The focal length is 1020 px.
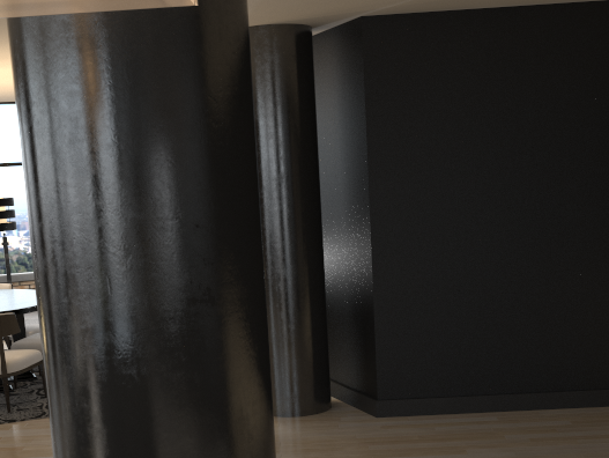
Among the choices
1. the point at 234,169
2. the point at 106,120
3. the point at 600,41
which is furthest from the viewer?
the point at 600,41

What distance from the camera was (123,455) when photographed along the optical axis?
329cm

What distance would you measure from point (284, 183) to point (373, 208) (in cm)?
65

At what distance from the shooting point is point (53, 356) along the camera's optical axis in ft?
10.9

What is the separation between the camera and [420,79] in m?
7.05

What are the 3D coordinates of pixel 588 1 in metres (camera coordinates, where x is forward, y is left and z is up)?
(6.99, -1.86, 1.47)

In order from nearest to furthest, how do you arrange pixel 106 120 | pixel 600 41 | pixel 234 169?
pixel 106 120, pixel 234 169, pixel 600 41

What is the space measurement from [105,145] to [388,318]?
4168mm

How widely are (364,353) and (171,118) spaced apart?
427 centimetres

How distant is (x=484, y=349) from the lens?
713 centimetres

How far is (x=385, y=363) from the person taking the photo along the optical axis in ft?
23.5

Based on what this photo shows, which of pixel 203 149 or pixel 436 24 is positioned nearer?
pixel 203 149

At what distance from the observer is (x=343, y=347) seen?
7.69 metres

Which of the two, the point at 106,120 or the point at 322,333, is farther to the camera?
the point at 322,333

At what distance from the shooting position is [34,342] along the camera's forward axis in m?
8.85

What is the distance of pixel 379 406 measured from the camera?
715cm

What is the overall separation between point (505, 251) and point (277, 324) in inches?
65.8

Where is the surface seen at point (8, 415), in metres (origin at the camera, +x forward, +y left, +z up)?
(7.81, 2.31, -1.44)

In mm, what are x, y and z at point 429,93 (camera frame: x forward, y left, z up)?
(7046, -836, 896)

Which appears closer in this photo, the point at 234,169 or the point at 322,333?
the point at 234,169

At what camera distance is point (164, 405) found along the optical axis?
3332mm

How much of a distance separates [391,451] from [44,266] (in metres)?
3.48

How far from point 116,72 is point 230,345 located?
0.97 m
